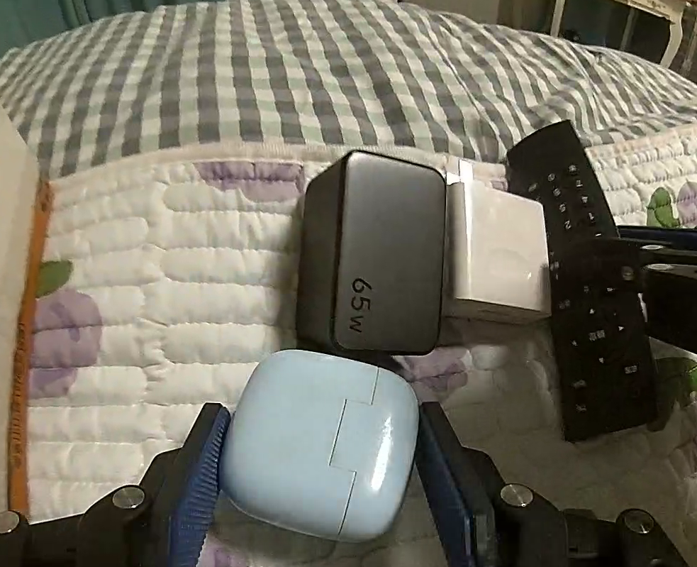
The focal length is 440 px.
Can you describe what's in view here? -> A gripper with dark blue pads is around a glossy light blue case with rounded corners, over a white quilted cover with purple and green patterns. Behind the case are a dark grey block marked 65W, a white adapter and a black remote control. A grey and white checked cloth lies further back.
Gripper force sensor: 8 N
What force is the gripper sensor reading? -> The gripper force sensor reads 8 N.
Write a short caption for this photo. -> A gripper around a light blue case, with chargers and a remote on a quilted cover.
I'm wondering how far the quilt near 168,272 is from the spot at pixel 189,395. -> That's roughly 45 mm.
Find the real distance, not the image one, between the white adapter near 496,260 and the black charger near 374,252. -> The distance is about 54 mm.
